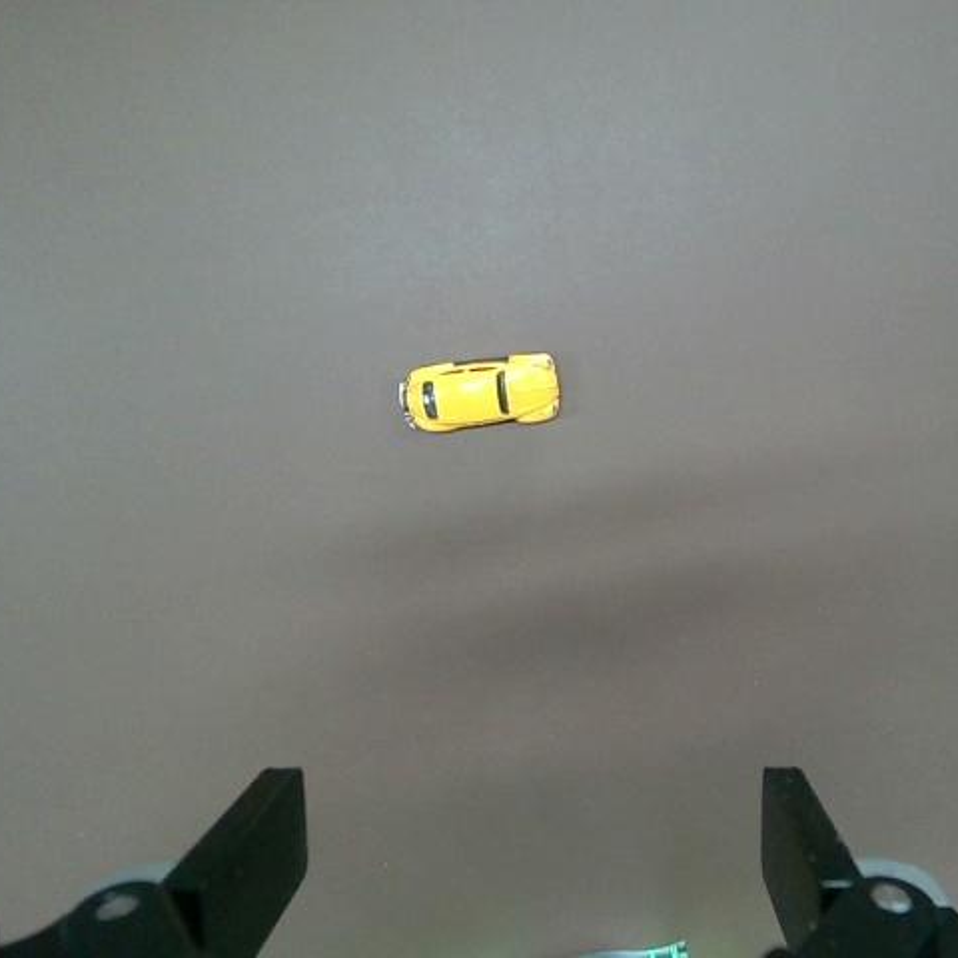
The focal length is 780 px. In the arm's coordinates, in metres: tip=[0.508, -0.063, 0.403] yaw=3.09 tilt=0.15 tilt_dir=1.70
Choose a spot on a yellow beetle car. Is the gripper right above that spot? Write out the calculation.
Yellow beetle car: at (444, 398)
Spot straight below the gripper: (554, 439)
Gap right in the picture ≈ -0.074 m
Gap up in the picture ≈ 0.035 m
Picture right, in the arm's axes = (cos(yaw), sin(yaw)) = (cos(3.09), sin(3.09)) = (-0.999, 0.052)
Picture up, in the arm's axes = (-sin(yaw), cos(yaw)) = (-0.052, -0.999)
Move = gap right × picture right + gap up × picture up = -0.074 × (-0.999, 0.052) + 0.035 × (-0.052, -0.999) = (0.072, -0.039) m
New position = tip + move = (0.508, -0.063) + (0.072, -0.039) = (0.580, -0.102) m
Length of the move = √(0.072² + (-0.039)²) = 0.082 m
Lined up (within 0.02 m)? 0.082 ≥ 0.02, so no
